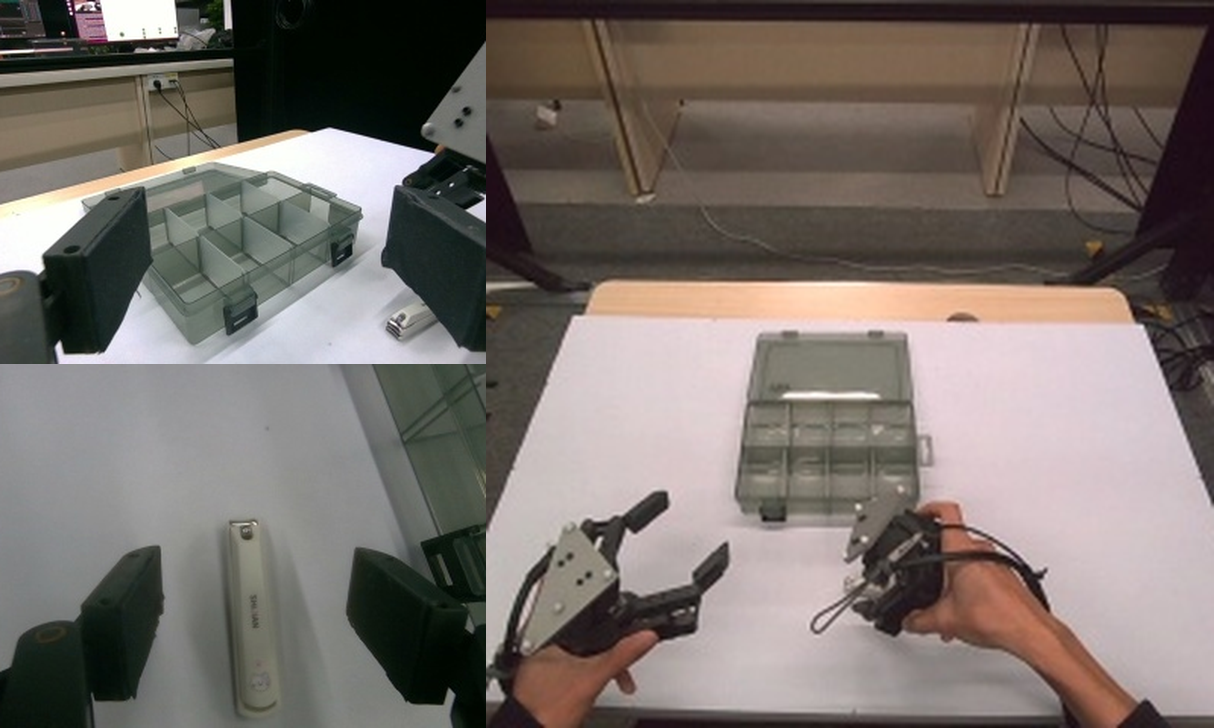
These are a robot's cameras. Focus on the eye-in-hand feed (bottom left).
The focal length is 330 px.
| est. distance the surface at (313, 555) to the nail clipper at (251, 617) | 38 mm |
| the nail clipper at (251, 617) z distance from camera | 117 mm |
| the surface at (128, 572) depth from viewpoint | 78 mm |
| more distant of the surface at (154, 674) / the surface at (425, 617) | The surface at (154, 674) |
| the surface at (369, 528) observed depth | 141 mm |
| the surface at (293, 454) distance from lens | 141 mm |
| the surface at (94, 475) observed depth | 128 mm |
